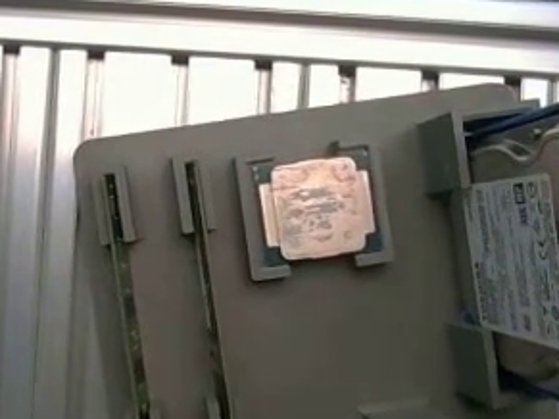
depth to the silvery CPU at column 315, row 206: 34.4 centimetres.
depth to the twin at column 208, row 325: 34.4 centimetres.
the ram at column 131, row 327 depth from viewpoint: 32.9 centimetres.
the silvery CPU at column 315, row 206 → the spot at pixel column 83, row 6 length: 14.4 centimetres.
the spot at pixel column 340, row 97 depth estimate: 37.3 centimetres.
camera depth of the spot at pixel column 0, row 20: 34.6 centimetres.
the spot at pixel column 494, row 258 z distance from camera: 32.1 centimetres.
